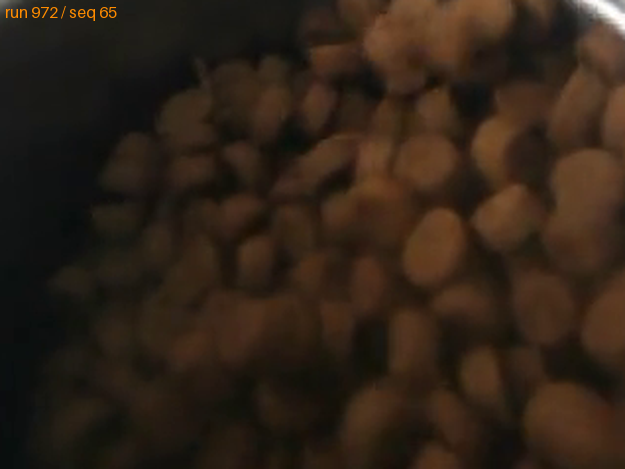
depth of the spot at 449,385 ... 0.08m
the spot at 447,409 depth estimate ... 0.08m
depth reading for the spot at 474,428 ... 0.08m
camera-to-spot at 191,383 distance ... 0.09m
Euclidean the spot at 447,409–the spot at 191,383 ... 0.02m
